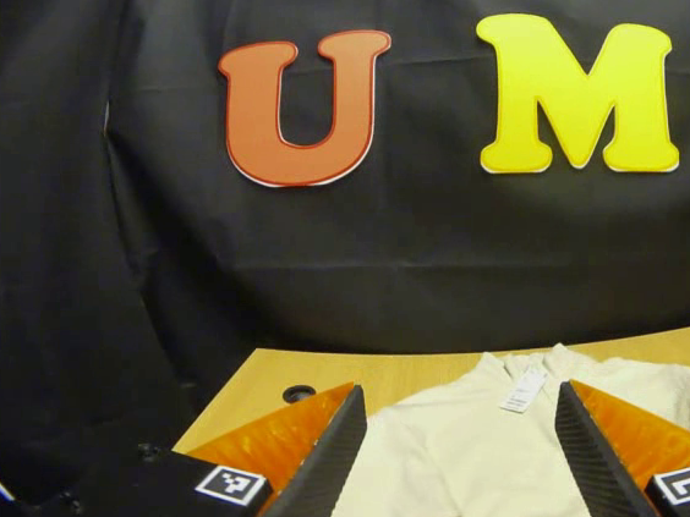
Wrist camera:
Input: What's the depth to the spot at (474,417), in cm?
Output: Approximately 46.3 cm.
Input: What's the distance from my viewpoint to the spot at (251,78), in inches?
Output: The depth is 24.8 in.
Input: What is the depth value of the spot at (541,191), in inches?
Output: Close to 20.5 in.
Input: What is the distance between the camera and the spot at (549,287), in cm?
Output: Somewhere near 56.8 cm.
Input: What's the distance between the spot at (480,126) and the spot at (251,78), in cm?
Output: Estimated: 42.0 cm.
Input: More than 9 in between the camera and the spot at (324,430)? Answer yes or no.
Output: No.
